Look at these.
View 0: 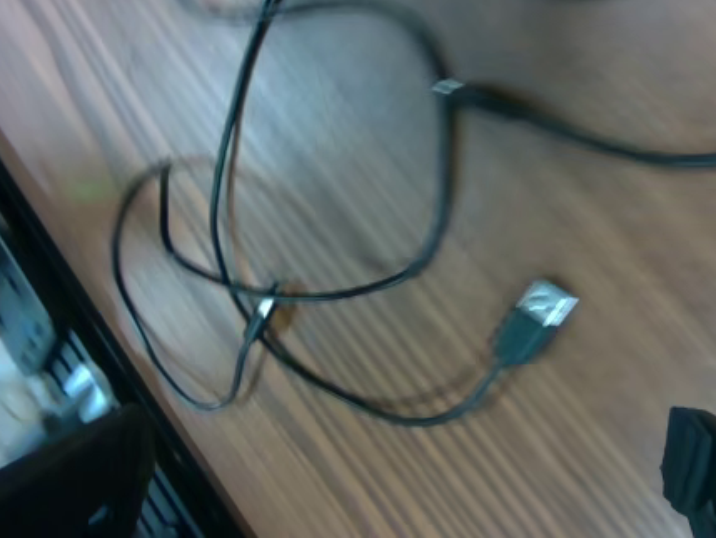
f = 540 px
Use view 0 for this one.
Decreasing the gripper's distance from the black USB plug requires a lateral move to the right.
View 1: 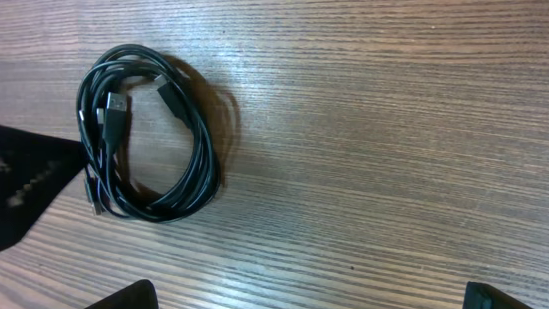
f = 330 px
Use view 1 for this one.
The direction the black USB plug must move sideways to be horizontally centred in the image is right.
